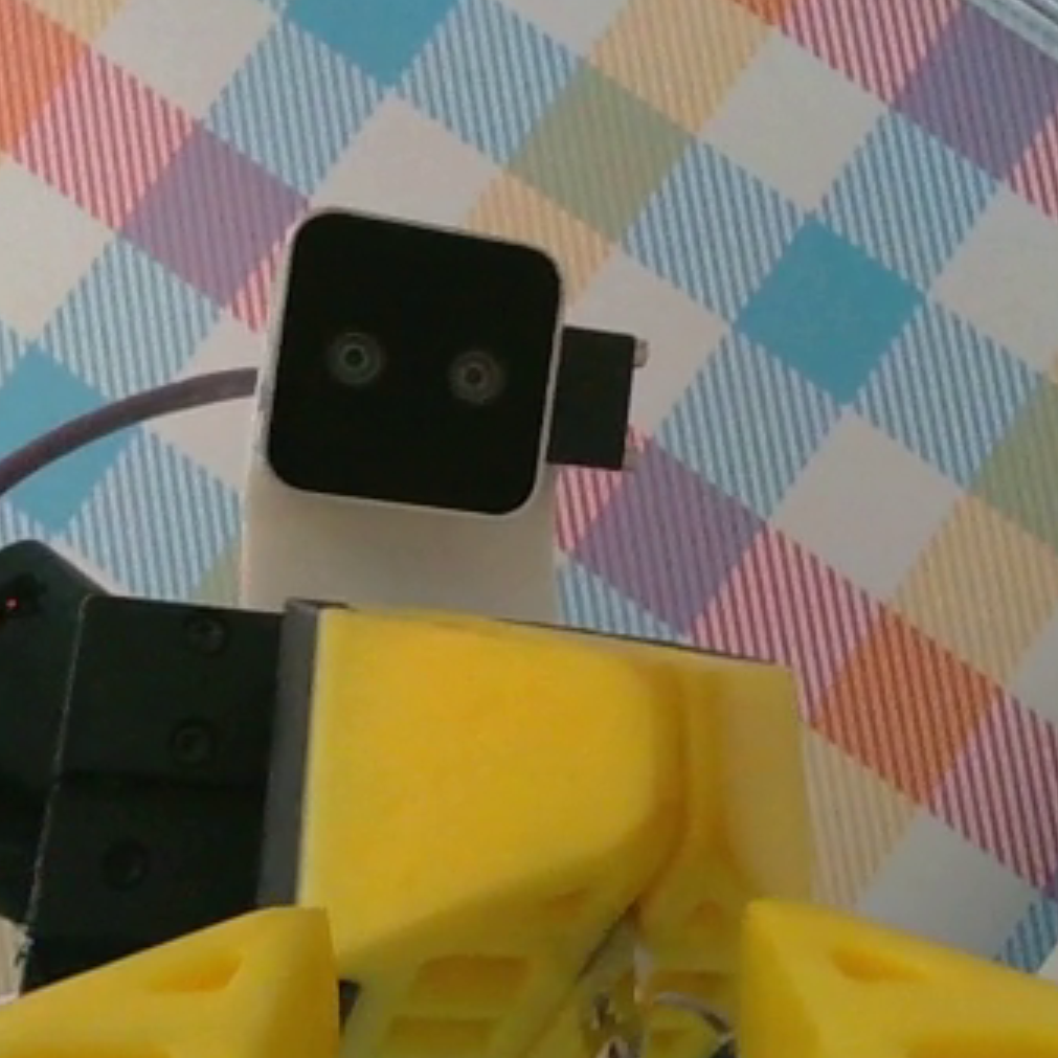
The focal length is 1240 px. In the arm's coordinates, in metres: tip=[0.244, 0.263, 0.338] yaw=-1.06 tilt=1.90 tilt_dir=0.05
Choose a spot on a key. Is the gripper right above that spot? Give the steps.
Key: at (626, 993)
Going straight down, the gripper lands at: (532, 965)
Offset right in the picture ~ 0.001 m
Offset up in the picture ~ 0.013 m (as if seen from straight overhead; perspective puts the point's pixel below the landing spot)
Picture right, in the arm's axes = (cos(yaw), sin(yaw)) = (cos(-1.06), sin(-1.06)) = (0.489, -0.872)
Picture up, in the arm's axes = (-sin(yaw), cos(yaw)) = (0.872, 0.489)
Move = offset right * picture right + offset up * picture up = 0.001 * (0.489, -0.872) + 0.013 * (0.872, 0.489) = (0.012, 0.005) m
Target = tip + move = (0.244, 0.263) + (0.012, 0.005) = (0.256, 0.268) m
Length of the move = sqrt(0.012**2 + 0.005**2) = 0.013 m
Lined up (within 0.02 m)? 0.013 < 0.02, so yes
